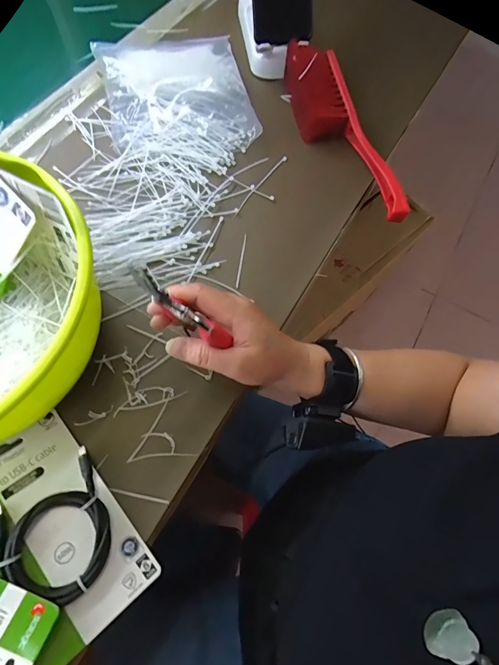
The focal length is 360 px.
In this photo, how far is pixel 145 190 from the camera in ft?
1.46

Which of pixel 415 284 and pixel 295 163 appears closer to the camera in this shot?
pixel 295 163

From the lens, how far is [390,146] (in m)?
0.80

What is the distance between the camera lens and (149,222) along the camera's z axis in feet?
1.40

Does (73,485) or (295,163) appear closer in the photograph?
(73,485)

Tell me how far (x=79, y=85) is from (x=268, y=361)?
0.51 m

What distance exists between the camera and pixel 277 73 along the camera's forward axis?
53.2cm

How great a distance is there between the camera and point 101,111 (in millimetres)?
492

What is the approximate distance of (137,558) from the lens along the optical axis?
302 mm

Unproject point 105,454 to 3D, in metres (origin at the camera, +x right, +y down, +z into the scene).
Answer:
(-0.131, 0.111, 0.331)

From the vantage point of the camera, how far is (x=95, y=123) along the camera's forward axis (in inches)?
19.08

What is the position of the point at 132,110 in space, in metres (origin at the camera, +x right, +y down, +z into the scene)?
(-0.152, -0.289, 0.474)

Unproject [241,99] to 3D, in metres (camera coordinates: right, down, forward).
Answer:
(-0.010, -0.317, 0.495)

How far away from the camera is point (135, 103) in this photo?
0.48m

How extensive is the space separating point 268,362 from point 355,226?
104.6 cm

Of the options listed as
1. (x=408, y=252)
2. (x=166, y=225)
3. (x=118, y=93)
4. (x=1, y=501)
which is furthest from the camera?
(x=408, y=252)

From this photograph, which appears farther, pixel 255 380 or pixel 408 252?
pixel 408 252

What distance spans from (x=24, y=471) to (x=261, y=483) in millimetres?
350

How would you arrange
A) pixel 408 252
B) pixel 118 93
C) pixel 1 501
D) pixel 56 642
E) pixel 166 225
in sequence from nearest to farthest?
pixel 56 642
pixel 1 501
pixel 166 225
pixel 118 93
pixel 408 252

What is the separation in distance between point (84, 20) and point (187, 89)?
63.0 centimetres

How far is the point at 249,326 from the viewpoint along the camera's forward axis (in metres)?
0.28

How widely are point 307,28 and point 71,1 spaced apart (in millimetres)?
706

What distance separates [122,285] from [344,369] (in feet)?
0.82
